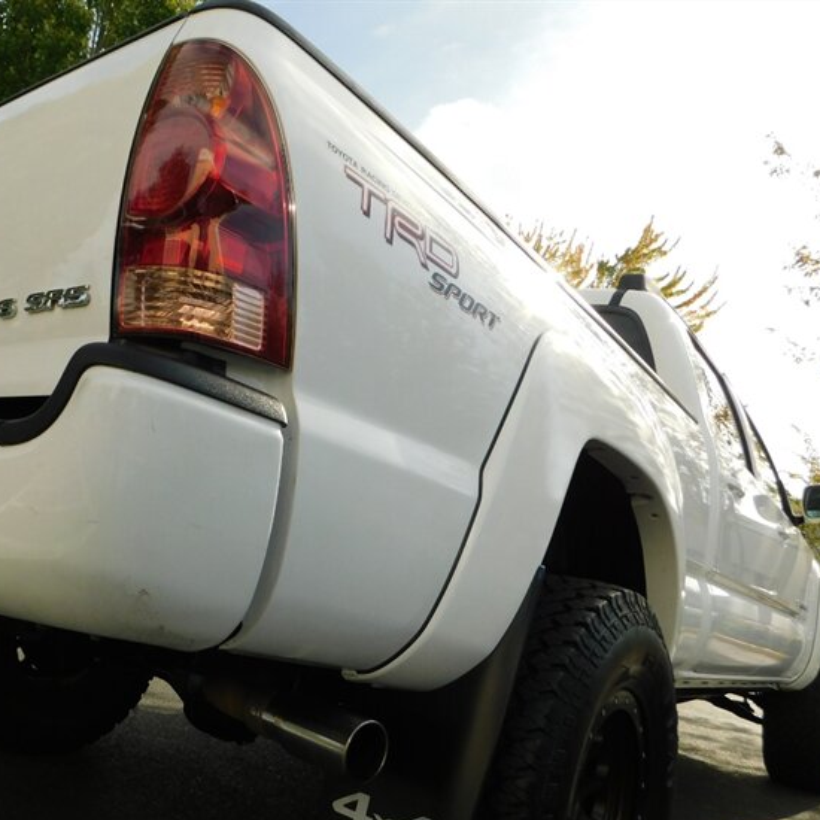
The estimated length of the clear taillight lens at (x=209, y=210) is 0.40 meters.
The estimated width of the exhaust pipe is 0.08 meters.
The range from the camera to the exhaust pipe is 1.65 meters.
The distance from the camera to the clear taillight lens at (x=209, y=210) comes out to 1.47 meters.
